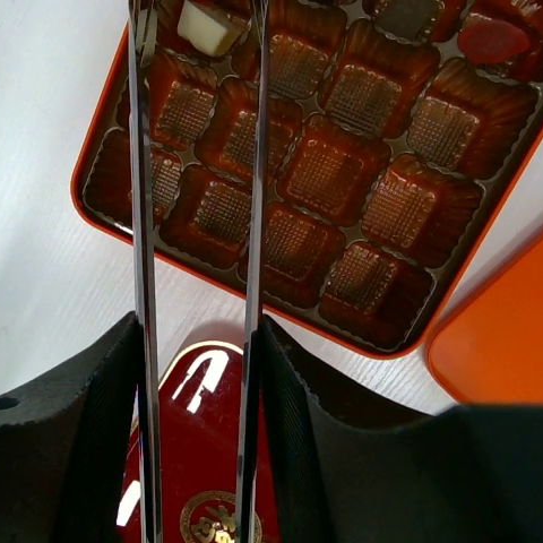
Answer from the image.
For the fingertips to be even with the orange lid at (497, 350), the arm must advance 4 centimetres.
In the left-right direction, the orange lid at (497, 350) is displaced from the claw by 16 centimetres to the right.
